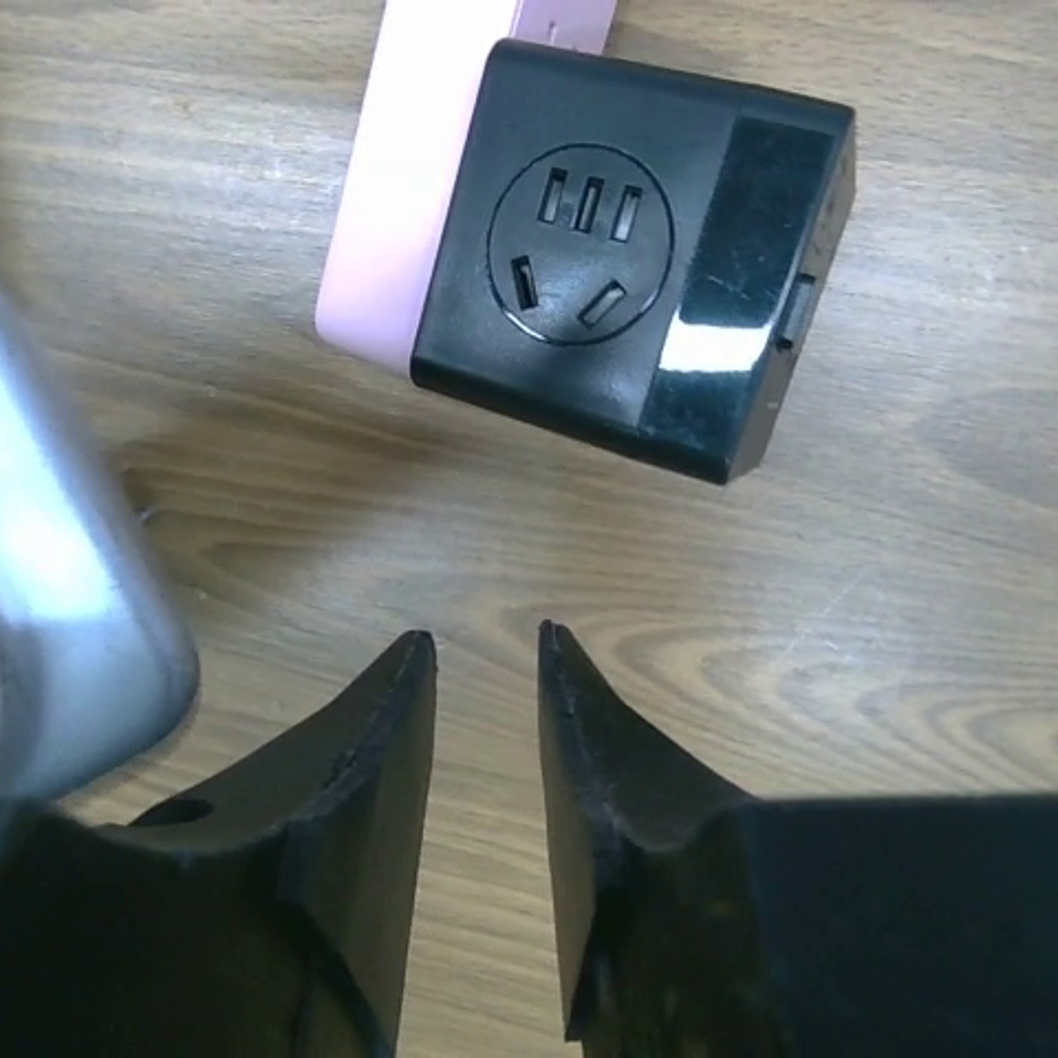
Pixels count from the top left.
I need to know which is nearer the camera, the pink strip or the black cube socket. -> The black cube socket is closer.
What is the true 3D distance from the black cube socket seen at (633, 256) to the pink strip seen at (393, 197)? (Unit: mm) -> About 49 millimetres.
Let's figure out how wide the black cube socket is. (Unit: mm) -> Just about 61 millimetres.
